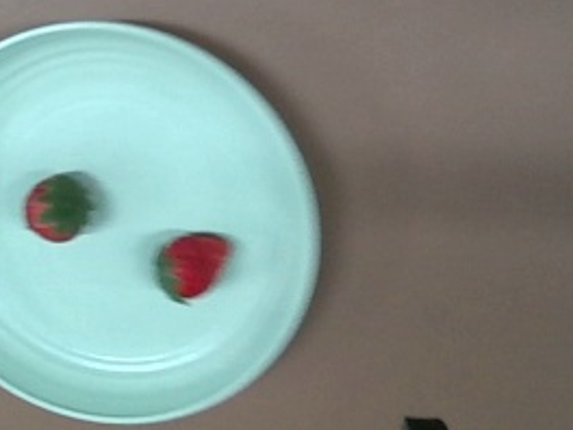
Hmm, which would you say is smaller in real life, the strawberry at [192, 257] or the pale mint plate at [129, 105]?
the strawberry
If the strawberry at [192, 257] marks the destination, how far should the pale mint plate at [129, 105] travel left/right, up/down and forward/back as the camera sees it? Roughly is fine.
right: 3 centimeters, then down: 7 centimeters, then back: 0 centimeters
